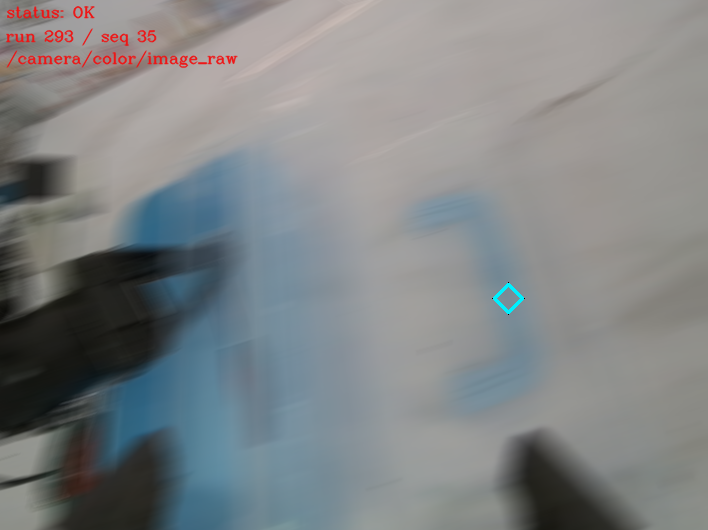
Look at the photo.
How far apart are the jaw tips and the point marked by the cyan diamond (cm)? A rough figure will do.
Approximately 20 cm.
